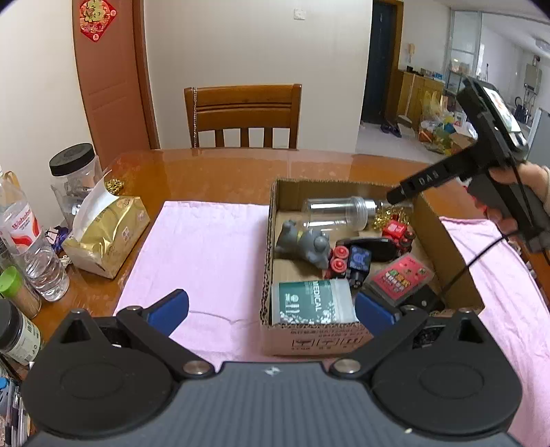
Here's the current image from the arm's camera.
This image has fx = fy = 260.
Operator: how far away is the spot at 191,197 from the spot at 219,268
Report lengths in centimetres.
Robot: The distance is about 18.9 centimetres.
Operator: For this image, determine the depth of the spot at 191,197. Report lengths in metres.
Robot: Somewhere near 0.472 metres.
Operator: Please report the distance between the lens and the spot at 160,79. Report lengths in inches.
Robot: That's 67.6 inches.
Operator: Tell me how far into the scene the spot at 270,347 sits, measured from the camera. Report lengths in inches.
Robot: I'd say 9.2 inches.
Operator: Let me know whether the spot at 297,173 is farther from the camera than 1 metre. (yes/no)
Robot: no
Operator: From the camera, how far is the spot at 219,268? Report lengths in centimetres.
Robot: It's 34.6 centimetres away.
